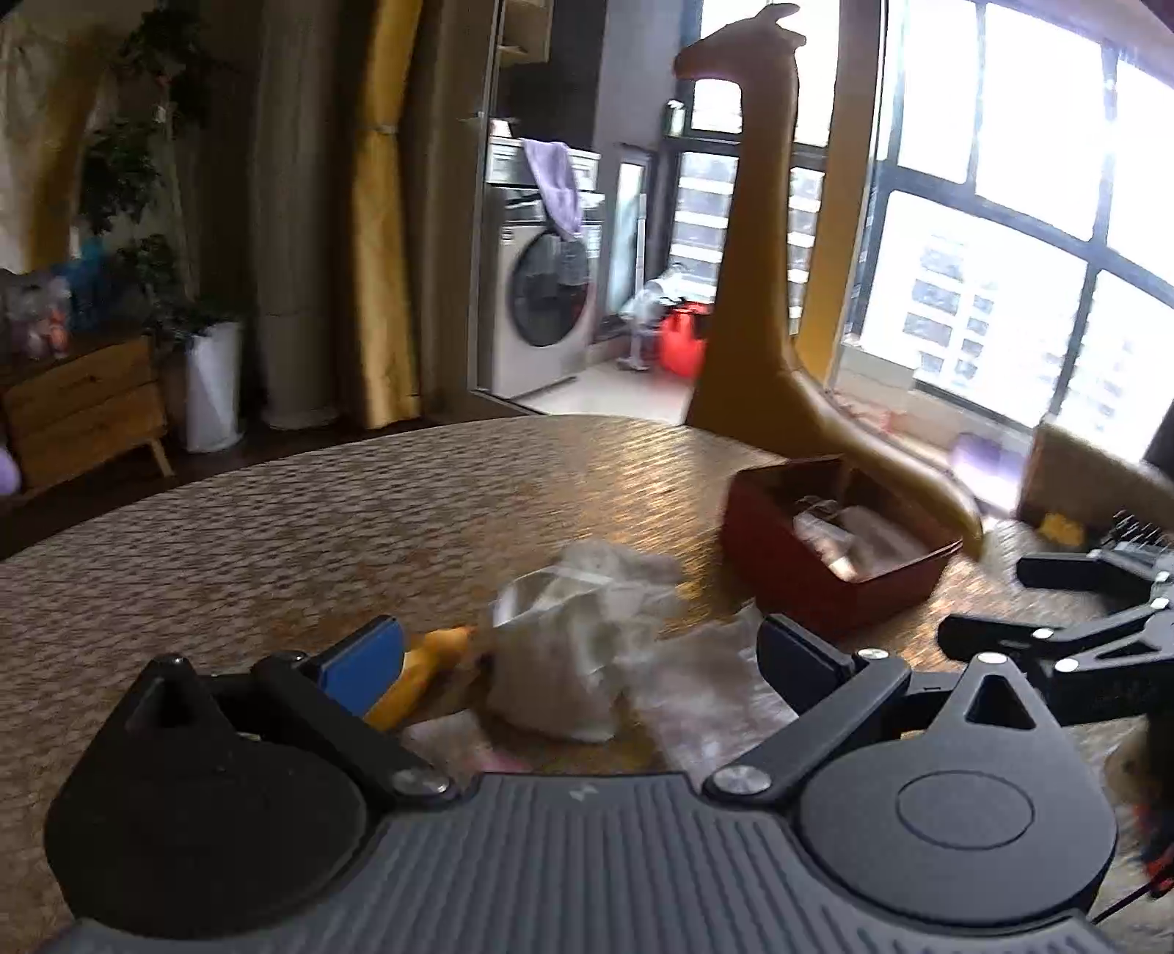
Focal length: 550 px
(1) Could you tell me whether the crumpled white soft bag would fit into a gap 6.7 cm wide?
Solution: No.
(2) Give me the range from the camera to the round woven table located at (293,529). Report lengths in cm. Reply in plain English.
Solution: The range from the camera to the round woven table is 46.7 cm.
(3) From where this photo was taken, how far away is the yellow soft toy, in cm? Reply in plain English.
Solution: The estimated depth of the yellow soft toy from the camera is 32.5 cm.
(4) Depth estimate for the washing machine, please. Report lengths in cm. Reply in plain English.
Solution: Seen from the camera, the washing machine lies at a depth of 195.6 cm.
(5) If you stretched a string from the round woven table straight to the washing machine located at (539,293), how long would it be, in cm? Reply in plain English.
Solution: A string stretched from the round woven table to the washing machine would measure 168.0 cm.
